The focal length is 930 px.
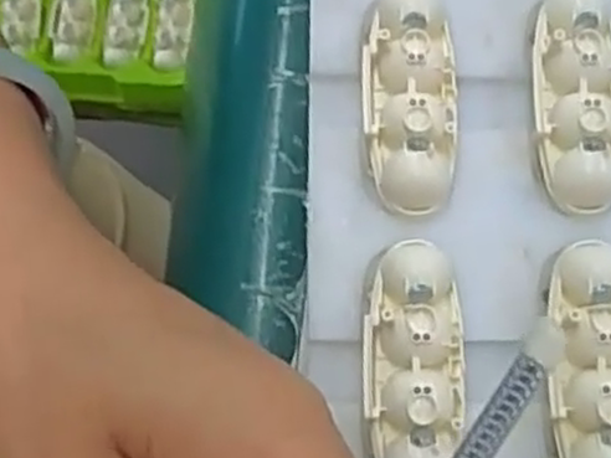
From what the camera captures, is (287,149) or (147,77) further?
(147,77)

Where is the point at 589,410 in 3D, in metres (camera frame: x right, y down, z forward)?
(0.069, 0.044, 0.222)

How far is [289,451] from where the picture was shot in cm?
16.1

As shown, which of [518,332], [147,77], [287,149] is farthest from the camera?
[147,77]

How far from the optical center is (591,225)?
0.798ft

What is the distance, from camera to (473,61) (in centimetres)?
26.0

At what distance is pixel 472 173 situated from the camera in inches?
9.87

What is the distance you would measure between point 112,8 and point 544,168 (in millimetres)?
401

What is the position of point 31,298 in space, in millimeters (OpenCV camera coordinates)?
(-50, 13, 177)

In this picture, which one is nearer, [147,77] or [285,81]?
[285,81]

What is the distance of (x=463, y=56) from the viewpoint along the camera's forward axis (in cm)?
26.0

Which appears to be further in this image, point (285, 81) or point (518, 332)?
point (285, 81)

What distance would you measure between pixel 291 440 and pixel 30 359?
0.160ft

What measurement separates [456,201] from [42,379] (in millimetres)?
124

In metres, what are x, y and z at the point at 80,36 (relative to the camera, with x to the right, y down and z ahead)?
(-0.137, -0.117, 0.582)

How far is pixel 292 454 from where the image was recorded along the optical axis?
0.161 metres

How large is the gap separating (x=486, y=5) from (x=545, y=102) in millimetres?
35

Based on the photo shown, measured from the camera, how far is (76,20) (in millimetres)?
584

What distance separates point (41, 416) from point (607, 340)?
0.435 feet

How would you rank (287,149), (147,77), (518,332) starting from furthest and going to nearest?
1. (147,77)
2. (287,149)
3. (518,332)

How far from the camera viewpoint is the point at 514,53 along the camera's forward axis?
260mm

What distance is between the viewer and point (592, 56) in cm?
24.3

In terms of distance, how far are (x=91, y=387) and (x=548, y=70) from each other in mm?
151
